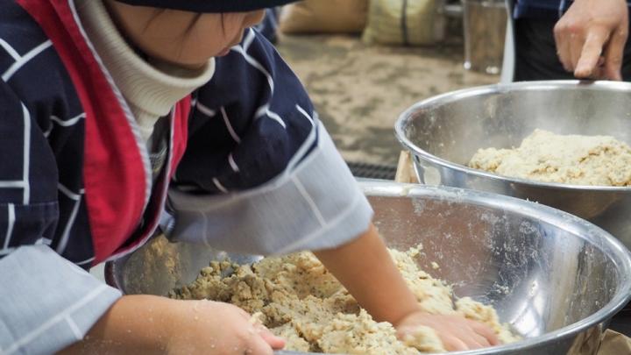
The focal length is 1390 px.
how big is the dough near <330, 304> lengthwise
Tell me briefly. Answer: From one end to the other, the dough near <330, 304> is roughly 0.36 metres.
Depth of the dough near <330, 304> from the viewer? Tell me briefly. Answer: From the lens, the dough near <330, 304> is about 1.44 metres away.
